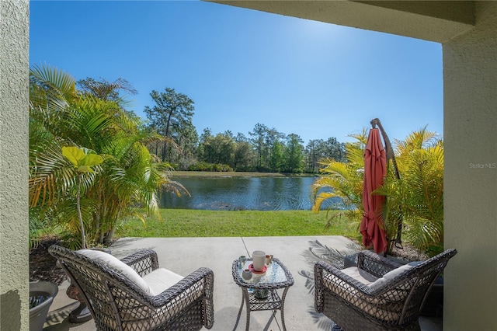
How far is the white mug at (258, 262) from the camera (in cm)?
183.7
